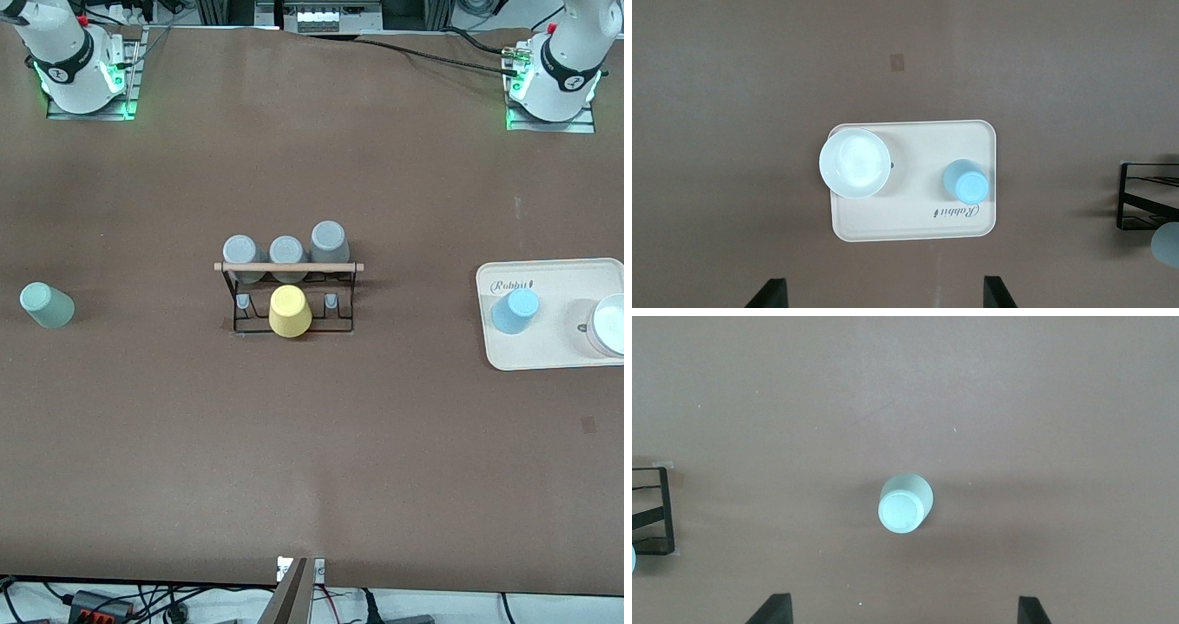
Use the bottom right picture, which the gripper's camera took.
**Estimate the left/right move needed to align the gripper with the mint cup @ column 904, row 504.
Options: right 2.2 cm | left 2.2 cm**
left 2.2 cm

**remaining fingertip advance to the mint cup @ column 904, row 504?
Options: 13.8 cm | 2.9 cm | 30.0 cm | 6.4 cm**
30.0 cm

